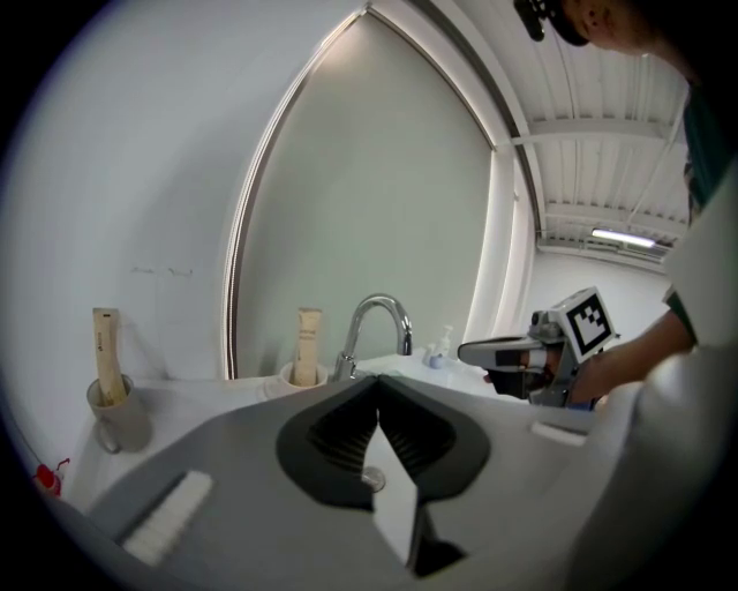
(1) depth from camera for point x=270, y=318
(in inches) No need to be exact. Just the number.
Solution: 17
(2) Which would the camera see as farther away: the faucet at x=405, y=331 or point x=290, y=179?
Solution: point x=290, y=179
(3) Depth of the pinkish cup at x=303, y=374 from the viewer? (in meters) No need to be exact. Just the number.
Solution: 0.28
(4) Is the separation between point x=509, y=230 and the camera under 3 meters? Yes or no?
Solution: Yes.
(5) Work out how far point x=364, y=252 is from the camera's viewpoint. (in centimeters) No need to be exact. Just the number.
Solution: 58
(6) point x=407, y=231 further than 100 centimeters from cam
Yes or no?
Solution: No.
